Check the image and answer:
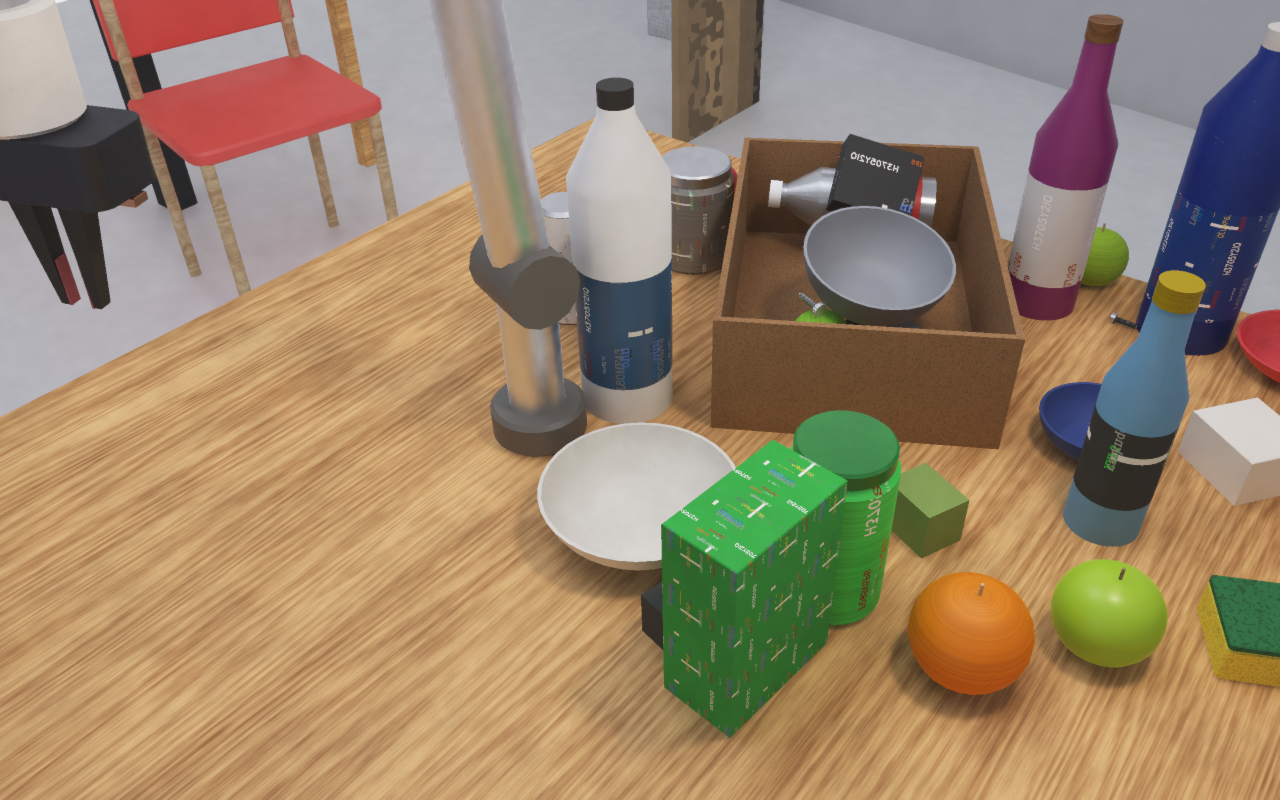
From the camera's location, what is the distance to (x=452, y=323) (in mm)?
1130

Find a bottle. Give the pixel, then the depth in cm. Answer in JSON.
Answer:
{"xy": [622, 262], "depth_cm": 88.0}

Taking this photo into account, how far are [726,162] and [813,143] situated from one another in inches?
4.45

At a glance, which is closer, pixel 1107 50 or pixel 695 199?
pixel 1107 50

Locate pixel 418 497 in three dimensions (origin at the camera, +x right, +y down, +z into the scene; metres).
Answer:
(-0.193, 0.085, 0.915)

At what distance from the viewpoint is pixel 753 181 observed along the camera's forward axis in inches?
48.30

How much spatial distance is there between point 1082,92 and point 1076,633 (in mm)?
526

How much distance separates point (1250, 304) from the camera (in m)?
2.41

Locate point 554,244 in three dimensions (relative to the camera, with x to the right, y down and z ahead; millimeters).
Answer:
(-86, -157, 1059)

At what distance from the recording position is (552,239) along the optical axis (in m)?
1.06

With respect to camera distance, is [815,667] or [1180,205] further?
[1180,205]

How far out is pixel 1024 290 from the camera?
1.10 m

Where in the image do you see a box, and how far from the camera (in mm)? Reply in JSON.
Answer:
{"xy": [1236, 449], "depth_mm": 866}

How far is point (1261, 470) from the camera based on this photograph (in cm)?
85.9

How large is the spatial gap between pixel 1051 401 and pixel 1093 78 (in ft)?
0.99

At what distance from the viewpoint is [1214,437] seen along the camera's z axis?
887mm

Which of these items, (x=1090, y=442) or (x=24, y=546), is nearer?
(x=1090, y=442)

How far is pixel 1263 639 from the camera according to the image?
28.52 inches

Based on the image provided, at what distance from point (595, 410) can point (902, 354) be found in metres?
0.29
